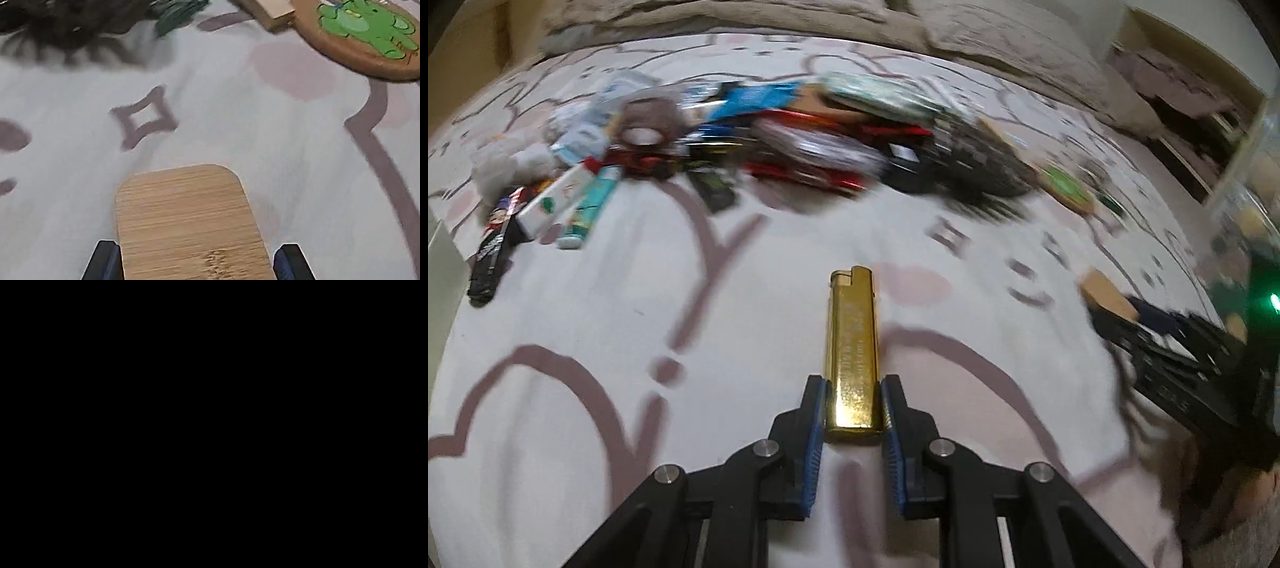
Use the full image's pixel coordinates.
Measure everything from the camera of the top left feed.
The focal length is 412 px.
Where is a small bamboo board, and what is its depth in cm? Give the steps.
Location: (195, 248)
Edge pixels: (122, 261), (260, 235)
Span in the image = sqrt((260 - 122)^2 + (261 - 235)^2) = 140 px
Real span ≈ 4.0 cm
Depth = focal length * real span / span in the image = 412 * 4.0 / 140 = 11.8 cm
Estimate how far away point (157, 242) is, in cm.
11.5
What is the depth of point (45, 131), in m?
0.152
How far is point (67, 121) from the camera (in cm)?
15.7
